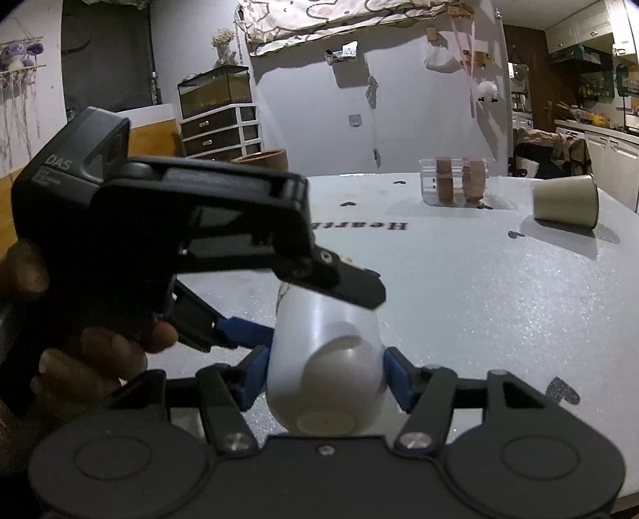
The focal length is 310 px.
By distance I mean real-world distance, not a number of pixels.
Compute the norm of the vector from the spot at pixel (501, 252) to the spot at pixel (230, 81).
around 131.3 centimetres
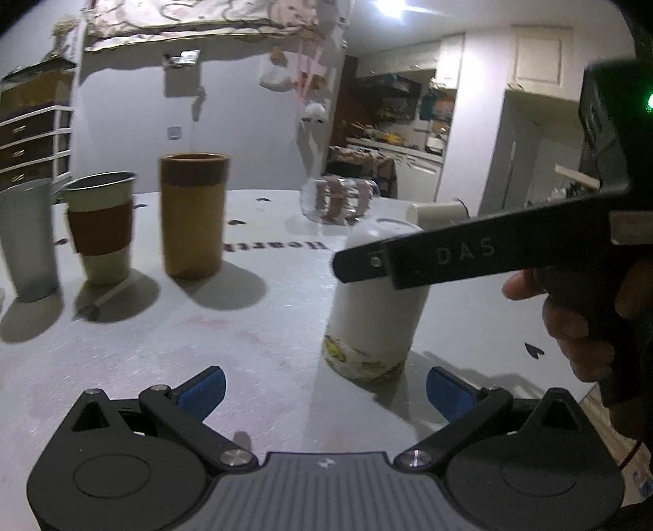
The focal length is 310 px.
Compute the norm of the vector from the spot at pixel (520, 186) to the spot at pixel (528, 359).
around 206.2 centimetres
